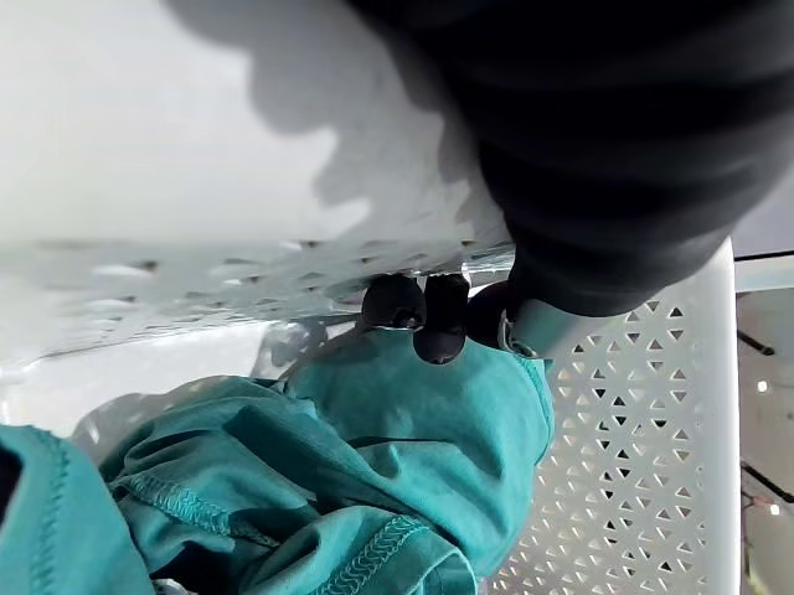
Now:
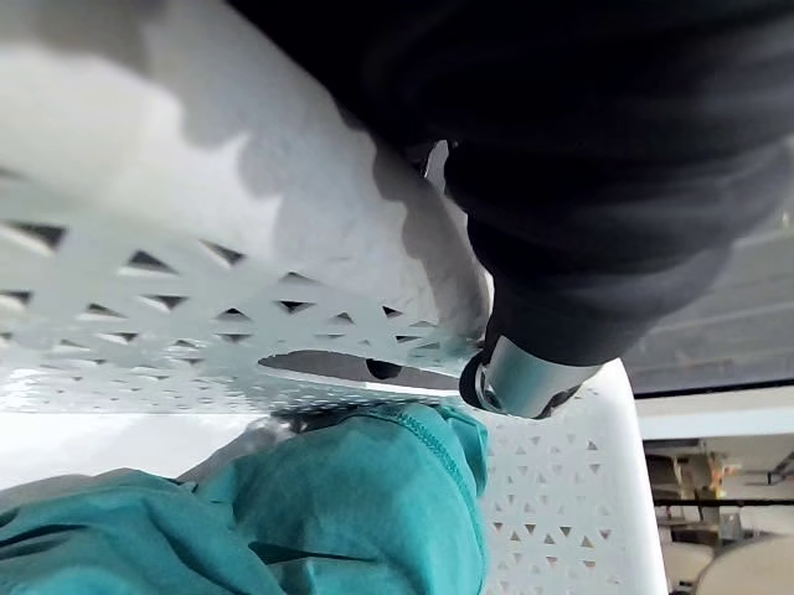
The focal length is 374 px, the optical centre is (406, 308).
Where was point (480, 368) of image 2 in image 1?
on the gripper
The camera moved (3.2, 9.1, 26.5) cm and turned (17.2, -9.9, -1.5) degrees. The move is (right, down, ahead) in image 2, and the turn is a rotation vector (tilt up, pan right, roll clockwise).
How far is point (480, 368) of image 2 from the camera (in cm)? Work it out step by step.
Match in image 1: it moves with the camera, so can't triangulate
Estimated depth ~ 10.1 cm
